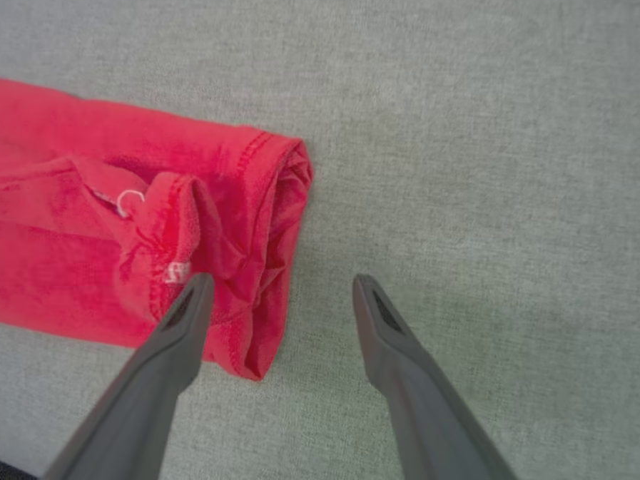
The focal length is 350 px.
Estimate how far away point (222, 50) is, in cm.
18.7
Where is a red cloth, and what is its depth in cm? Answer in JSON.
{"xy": [30, 206], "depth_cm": 16.6}
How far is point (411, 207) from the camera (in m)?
0.156
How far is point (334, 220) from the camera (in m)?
0.162
